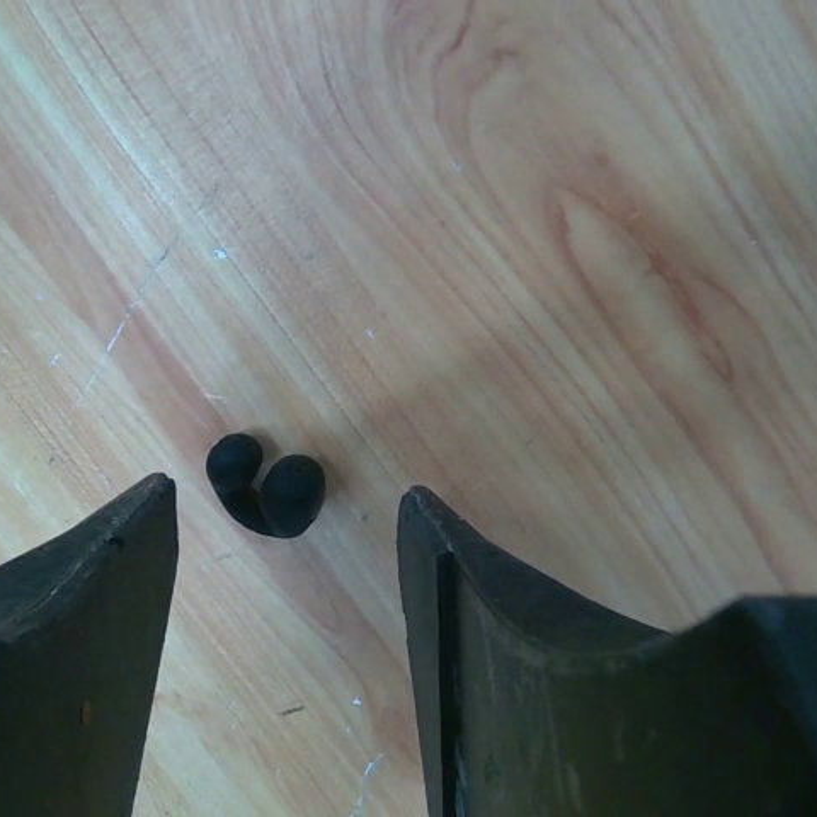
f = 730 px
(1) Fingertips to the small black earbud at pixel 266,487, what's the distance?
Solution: 0.7 centimetres.
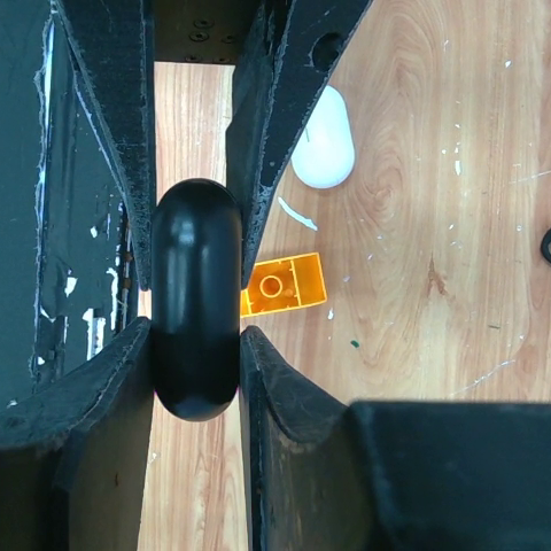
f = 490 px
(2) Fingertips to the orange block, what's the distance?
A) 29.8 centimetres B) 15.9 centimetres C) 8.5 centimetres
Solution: B
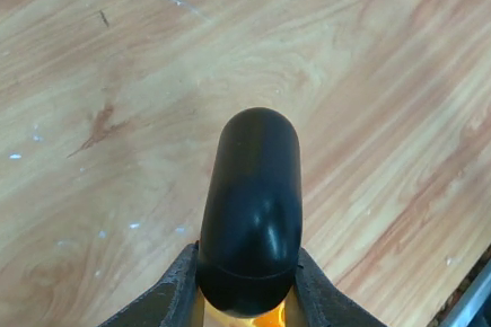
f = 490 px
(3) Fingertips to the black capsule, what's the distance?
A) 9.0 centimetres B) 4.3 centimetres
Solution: B
